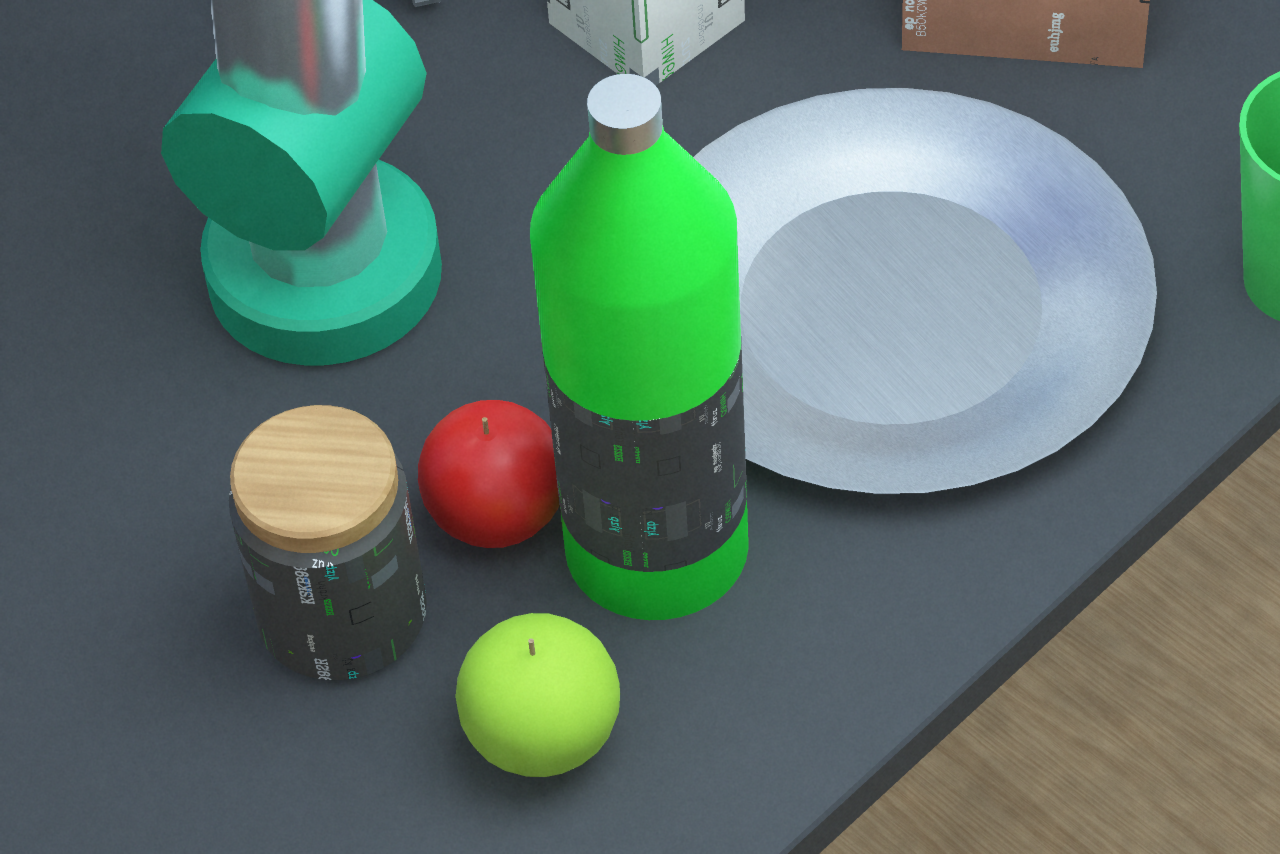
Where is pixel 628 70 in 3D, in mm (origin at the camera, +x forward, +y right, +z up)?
(1787, -6, 189)

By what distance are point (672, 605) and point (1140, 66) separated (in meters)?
0.424

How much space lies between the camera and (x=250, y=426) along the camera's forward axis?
5.470 feet

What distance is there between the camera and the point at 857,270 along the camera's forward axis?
5.592 feet

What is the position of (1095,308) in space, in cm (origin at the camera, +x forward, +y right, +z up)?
(167.2, 22.6, 5.9)

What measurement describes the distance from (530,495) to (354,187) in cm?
17.3

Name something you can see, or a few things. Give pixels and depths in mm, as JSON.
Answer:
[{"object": "jar", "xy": [327, 542], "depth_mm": 1486}, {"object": "plate", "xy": [925, 288], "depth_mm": 1695}]

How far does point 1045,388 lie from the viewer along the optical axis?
1646 millimetres

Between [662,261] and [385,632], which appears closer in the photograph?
[662,261]

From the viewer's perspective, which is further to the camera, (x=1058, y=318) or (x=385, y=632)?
(x=1058, y=318)

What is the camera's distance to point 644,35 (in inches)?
69.14

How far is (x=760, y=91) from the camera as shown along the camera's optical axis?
1787mm

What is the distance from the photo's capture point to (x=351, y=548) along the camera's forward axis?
1496mm

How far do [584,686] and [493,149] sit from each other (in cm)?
38.4

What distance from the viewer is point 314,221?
159.4cm

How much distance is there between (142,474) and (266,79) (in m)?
0.221

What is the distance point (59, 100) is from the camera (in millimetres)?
1807

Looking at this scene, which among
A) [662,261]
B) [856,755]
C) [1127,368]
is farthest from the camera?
[1127,368]
